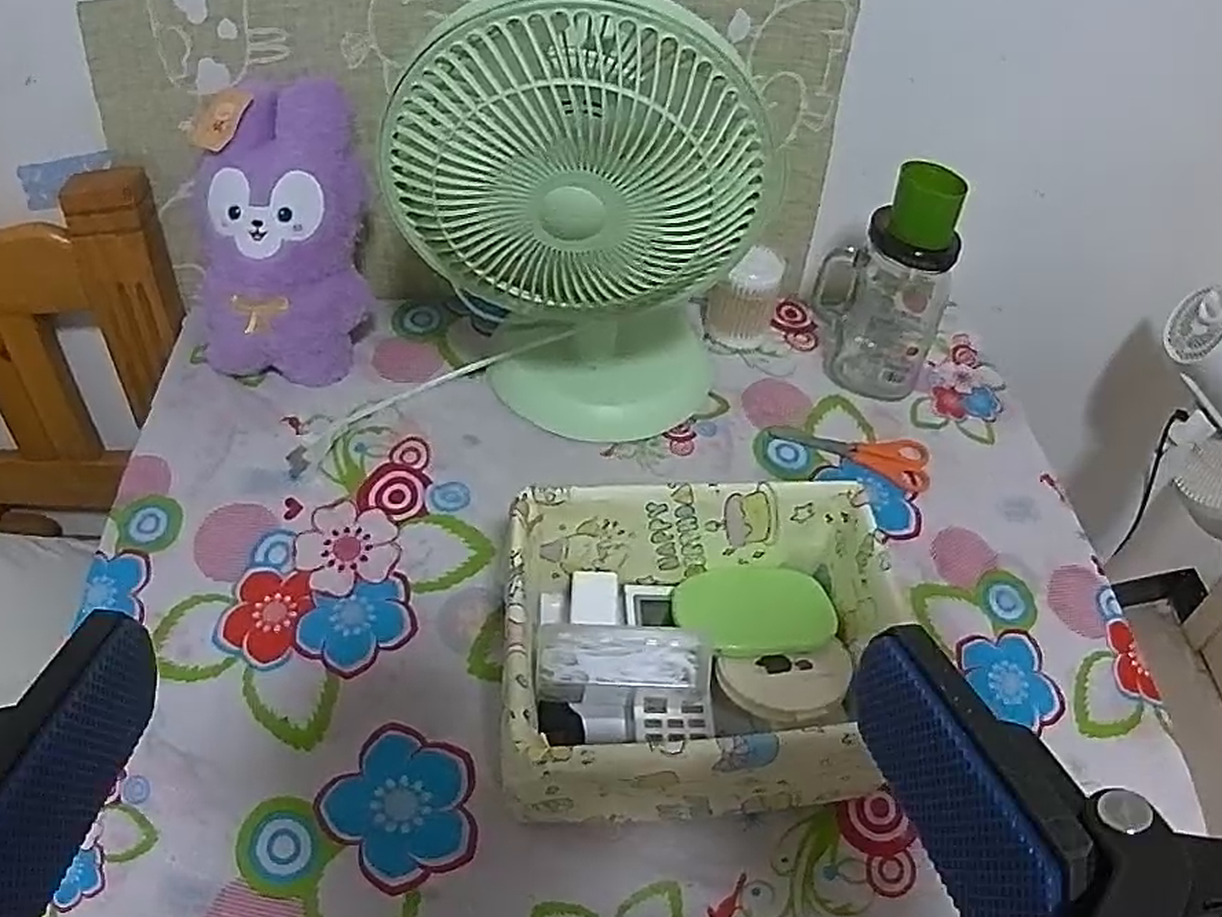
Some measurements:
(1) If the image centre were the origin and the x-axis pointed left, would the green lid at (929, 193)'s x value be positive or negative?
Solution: Negative.
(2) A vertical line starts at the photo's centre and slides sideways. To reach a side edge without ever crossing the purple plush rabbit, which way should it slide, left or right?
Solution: Right.
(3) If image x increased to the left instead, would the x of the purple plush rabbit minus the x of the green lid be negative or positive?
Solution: Positive.
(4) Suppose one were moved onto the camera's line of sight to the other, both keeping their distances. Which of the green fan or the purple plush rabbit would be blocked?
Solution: The purple plush rabbit.
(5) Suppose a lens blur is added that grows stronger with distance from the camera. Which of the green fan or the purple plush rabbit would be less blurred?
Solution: The green fan.
